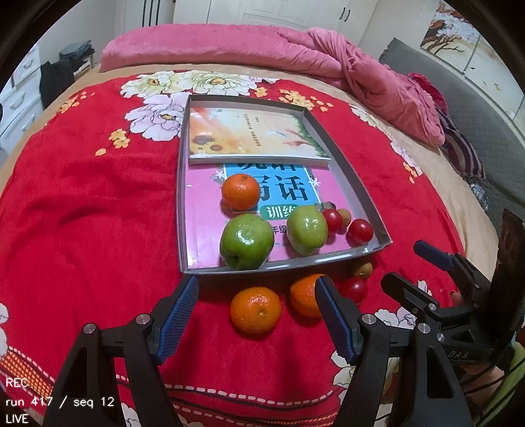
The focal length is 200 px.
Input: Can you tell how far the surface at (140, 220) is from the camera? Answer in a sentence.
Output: The camera sees the surface at (140, 220) at a depth of 18 cm.
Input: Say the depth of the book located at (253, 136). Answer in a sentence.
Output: Seen from the camera, the book located at (253, 136) lies at a depth of 28 cm.
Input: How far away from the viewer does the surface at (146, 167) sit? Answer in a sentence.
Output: The camera sees the surface at (146, 167) at a depth of 21 cm.
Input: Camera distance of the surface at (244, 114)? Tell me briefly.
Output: The depth at the surface at (244, 114) is 31 cm.
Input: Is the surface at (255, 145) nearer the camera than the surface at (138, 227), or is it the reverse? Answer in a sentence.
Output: Looking at the surface at (255, 145) and the surface at (138, 227), the camera sits closer to the surface at (138, 227).
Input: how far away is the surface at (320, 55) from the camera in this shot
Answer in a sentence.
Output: Relative to the camera, the surface at (320, 55) sits at a depth of 55 cm.
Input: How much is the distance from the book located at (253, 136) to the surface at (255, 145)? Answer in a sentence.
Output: In the real scene, the book located at (253, 136) and the surface at (255, 145) are separated by 3 cm, point to point.
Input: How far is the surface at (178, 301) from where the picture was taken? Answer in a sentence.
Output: The range from the camera to the surface at (178, 301) is 9 cm.
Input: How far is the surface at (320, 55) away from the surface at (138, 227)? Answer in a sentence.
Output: Taking depth into account, the surface at (320, 55) and the surface at (138, 227) are 84 cm apart.
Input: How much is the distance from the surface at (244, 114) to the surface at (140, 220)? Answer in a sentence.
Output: Taking depth into account, the surface at (244, 114) and the surface at (140, 220) are 24 cm apart.
